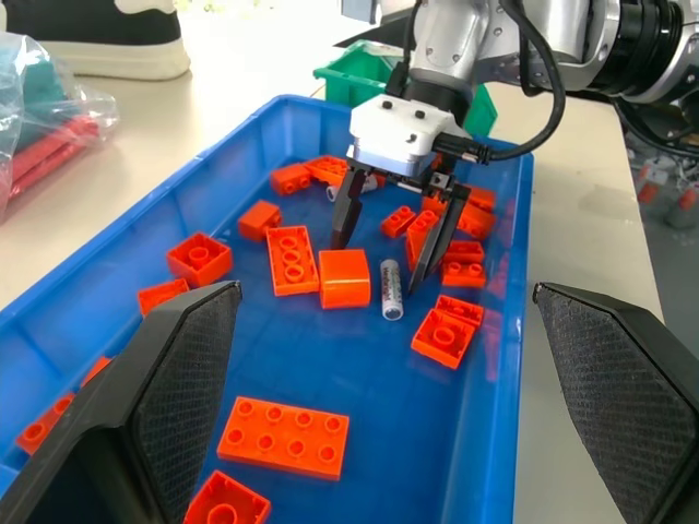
If I drew a straight line from the orange brick at 301,441 to the battery at 391,297, how long would it be? In cm, please.
11.0 centimetres
Please tell me the depth of the green bin as seen from the camera. In cm, please.
38.9 centimetres
How long do you think the orange brick at 301,441 is? In cm, please.
5.7 centimetres
How far away from the viewer does the orange brick at 301,441 sit? In cm, please.
20.1 centimetres
What's the grasp width for the orange brick at 301,441? In cm, please.
2.9 centimetres
